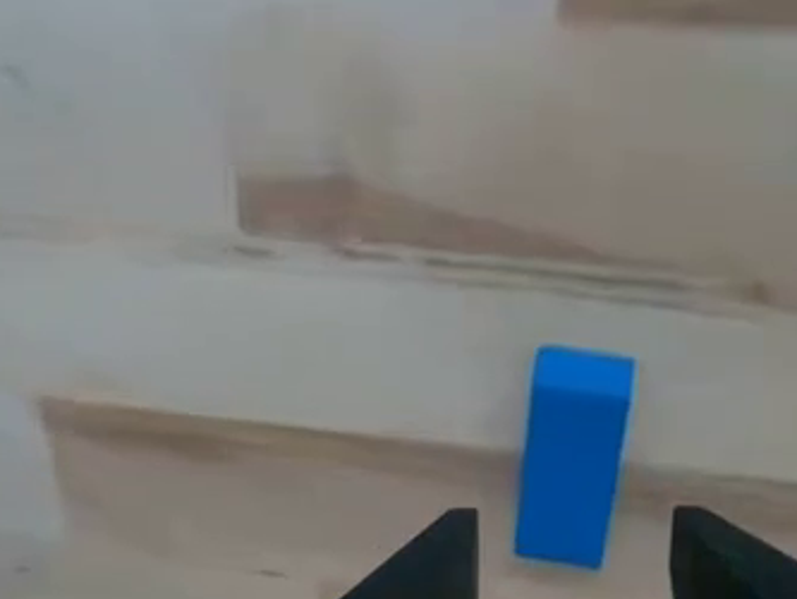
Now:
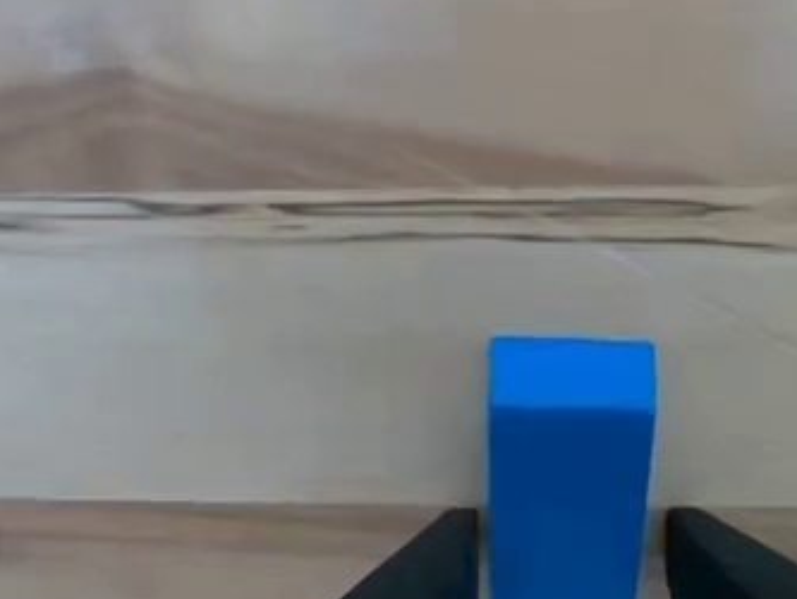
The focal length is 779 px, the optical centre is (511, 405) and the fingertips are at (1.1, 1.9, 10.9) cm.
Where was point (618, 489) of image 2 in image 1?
[604, 446]
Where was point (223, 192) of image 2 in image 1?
[393, 248]
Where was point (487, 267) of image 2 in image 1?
[541, 307]
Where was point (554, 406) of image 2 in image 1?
[571, 389]
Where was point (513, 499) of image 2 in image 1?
[539, 447]
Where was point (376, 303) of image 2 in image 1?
[472, 320]
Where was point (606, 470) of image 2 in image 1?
[598, 434]
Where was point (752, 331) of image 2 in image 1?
[694, 359]
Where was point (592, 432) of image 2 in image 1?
[592, 409]
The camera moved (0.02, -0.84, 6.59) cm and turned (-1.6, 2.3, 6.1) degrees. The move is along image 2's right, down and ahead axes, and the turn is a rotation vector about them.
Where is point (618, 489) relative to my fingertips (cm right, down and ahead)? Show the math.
In image 1: (604, 446)
Lens distortion: small
Without the rotation = (604, 446) rotated by (1.6, -2.3, -6.1) degrees = (575, 416)
Parallax in y = 416 - 489 = -73 px
Pixels from centre = 416 - 405 = 11 px
Depth = (focal length × move down - pixels from centre × move ahead) / parallax = (779 × (-0.84) - 11 × 6.59) / (-73) = (-654.36 - 72.49) / (-73) = -726.85 / (-73) = 10.0 cm
Right of the camera = (x - centre x) × depth / focal length = (618 - 511) × 10.0 / 779 = 1.4 cm
Down from the camera = (y - centre y) × depth / focal length = (489 - 405) × 10.0 / 779 = 1.1 cm
From the fingertips = (right, down, depth) - fingertips = (1.4, 1.1, 10.0) - (1.1, 1.9, 10.9) = (0.3, -0.8, -0.9) cm
Between the fingers? maybe
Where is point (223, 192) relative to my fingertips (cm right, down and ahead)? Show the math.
In image 1: (393, 248)
Lens distortion: small
Without the rotation = (393, 248) rotated by (1.6, -2.3, -6.1) degrees = (343, 239)
Parallax in x = 343 - 223 = 120 px
Pixels from centre = 343 - 511 = -168 px
Depth = (focal length × move right - pixels from centre × move ahead) / parallax = (779 × 0.02 - (-168) × 6.59) / 120 = (15.58 - (-1107.12)) / 120 = 1122.7 / 120 = 9.4 cm
Right of the camera = (x - centre x) × depth / focal length = (223 - 511) × 9.4 / 779 = -3.5 cm
Down from the camera = (y - centre y) × depth / focal length = (192 - 405) × 9.4 / 779 = -2.6 cm
From the fingertips = (right, down, depth) - fingertips = (-3.5, -2.6, 9.4) - (1.1, 1.9, 10.9) = (-4.6, -4.5, -1.5) cm
Between the fingers? no
